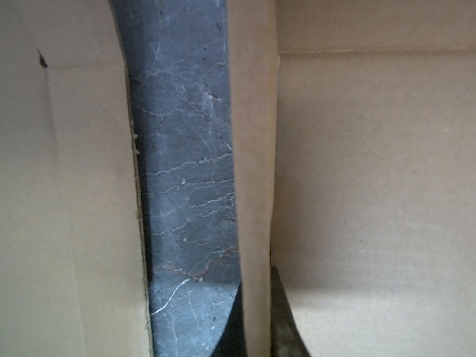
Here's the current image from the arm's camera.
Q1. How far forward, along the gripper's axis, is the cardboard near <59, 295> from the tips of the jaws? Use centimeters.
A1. 0.7 centimeters

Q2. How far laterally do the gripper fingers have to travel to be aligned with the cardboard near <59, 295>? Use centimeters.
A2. Left by 10.6 centimeters

